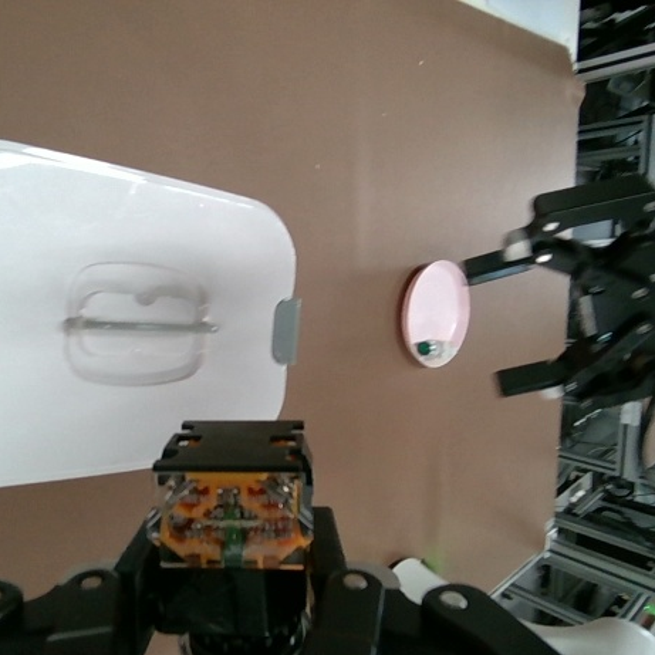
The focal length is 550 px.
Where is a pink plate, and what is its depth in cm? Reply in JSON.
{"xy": [436, 301], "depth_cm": 95.1}
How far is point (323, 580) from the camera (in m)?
0.122
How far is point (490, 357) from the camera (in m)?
1.109
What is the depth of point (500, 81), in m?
1.010
